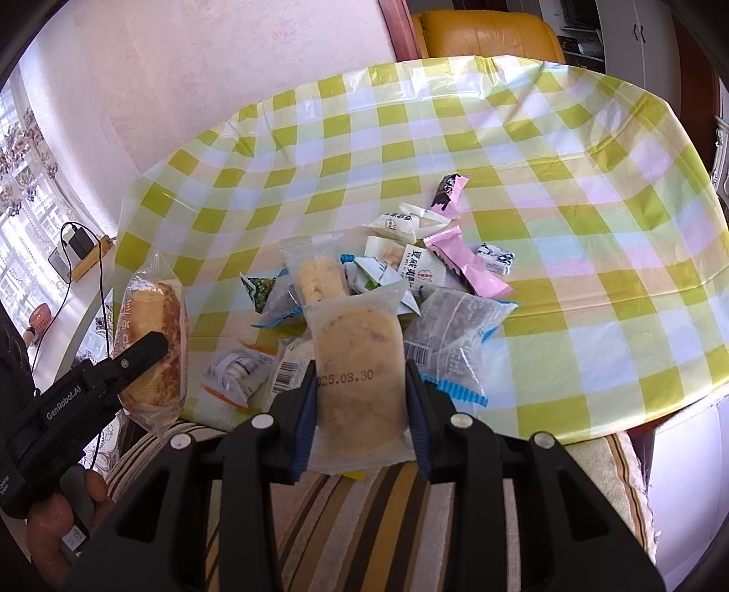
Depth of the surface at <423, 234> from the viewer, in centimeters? Around 26.5 cm.
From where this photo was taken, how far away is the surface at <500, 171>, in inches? Around 13.2 in.
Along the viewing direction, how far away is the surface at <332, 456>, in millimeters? Around 98 mm.
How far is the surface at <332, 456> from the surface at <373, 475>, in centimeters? Around 6.9 cm.
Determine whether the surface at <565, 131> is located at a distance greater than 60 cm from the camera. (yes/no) No.
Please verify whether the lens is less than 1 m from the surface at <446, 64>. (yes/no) Yes.
